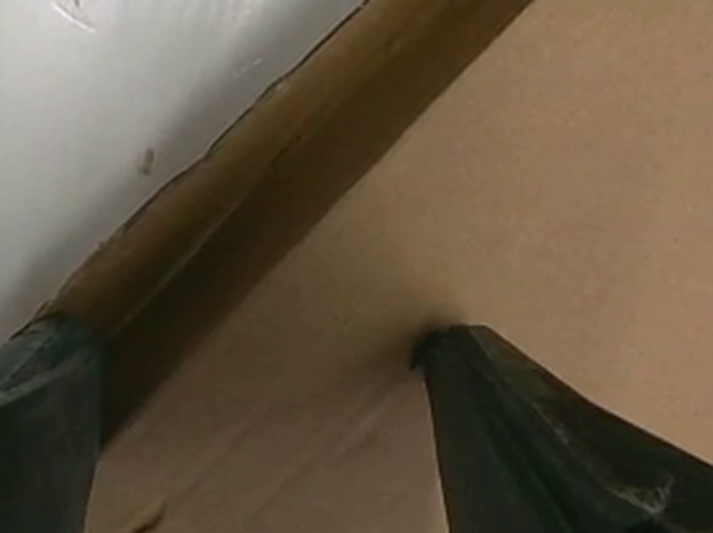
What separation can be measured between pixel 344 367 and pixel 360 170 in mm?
29

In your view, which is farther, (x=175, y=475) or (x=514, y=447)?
(x=175, y=475)

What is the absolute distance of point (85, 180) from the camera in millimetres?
159

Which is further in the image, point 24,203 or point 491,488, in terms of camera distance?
point 24,203

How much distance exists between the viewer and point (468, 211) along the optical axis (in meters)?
0.143

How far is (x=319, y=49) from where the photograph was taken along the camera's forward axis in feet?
0.522

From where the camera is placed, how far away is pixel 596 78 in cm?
14.3

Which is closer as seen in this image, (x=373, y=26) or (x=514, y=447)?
(x=514, y=447)

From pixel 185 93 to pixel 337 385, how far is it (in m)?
0.053

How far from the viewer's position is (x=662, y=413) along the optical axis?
0.164 m

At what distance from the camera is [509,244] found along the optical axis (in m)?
0.147

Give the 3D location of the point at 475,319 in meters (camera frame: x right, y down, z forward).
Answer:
(0.017, 0.008, 0.150)

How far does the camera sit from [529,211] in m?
0.146

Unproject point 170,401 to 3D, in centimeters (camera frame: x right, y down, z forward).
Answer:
(-2.6, 1.9, 14.0)

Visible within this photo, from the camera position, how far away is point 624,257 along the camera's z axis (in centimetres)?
15.3

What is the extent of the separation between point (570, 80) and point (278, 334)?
54 mm

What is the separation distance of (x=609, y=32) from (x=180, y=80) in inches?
2.57

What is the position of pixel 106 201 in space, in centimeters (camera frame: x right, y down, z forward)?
(-4.1, -1.1, 16.1)

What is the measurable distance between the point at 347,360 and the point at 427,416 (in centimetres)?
1.6

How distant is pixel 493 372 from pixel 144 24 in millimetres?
78

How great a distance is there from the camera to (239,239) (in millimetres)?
148
